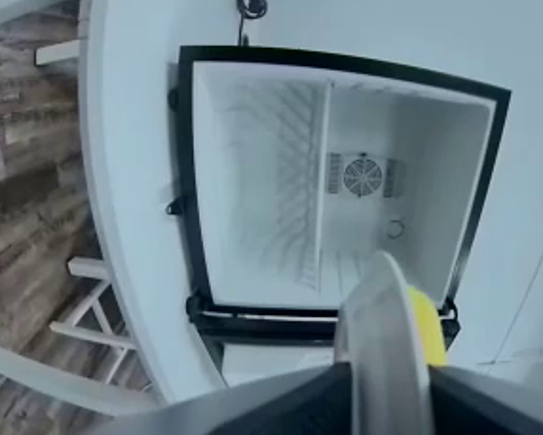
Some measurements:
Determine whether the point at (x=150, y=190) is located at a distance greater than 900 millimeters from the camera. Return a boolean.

false

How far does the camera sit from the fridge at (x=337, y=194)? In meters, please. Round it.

around 0.62 meters

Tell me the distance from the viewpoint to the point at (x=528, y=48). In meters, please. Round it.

around 0.66 meters

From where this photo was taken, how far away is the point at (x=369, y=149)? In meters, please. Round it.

around 0.57 meters

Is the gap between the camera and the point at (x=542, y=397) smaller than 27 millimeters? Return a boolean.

false

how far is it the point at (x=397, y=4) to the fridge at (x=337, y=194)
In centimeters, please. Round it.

around 53 centimeters

